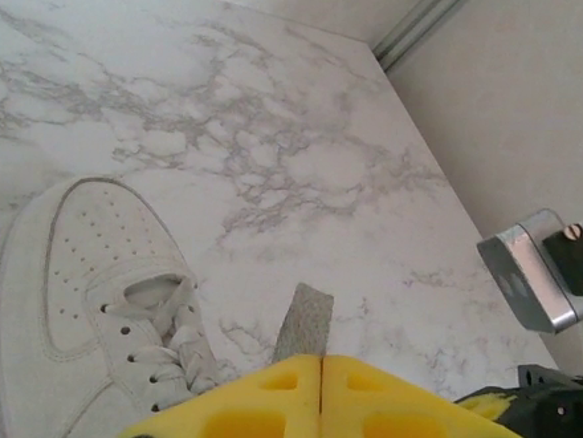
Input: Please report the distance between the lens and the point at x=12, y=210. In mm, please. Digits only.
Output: 290
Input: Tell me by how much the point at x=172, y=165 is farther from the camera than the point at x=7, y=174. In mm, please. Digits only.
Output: 80
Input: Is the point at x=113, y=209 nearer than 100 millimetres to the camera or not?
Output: no
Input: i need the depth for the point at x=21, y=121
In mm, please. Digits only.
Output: 324
